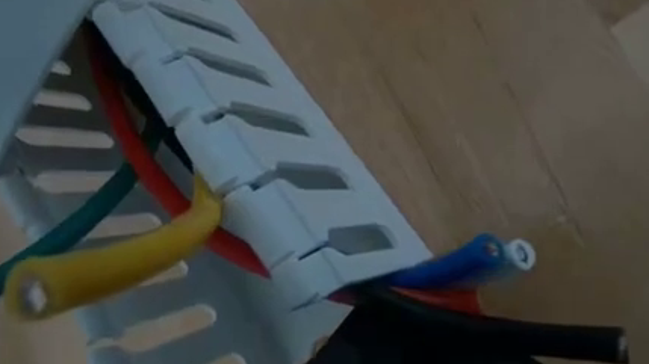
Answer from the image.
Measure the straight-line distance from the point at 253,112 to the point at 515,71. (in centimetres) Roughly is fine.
I get 6 centimetres.
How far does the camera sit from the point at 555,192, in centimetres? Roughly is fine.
Roughly 10 centimetres from the viewpoint.
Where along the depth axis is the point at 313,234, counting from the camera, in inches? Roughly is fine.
About 3 inches.
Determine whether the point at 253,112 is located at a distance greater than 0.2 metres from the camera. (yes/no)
no
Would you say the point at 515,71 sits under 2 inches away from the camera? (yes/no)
no
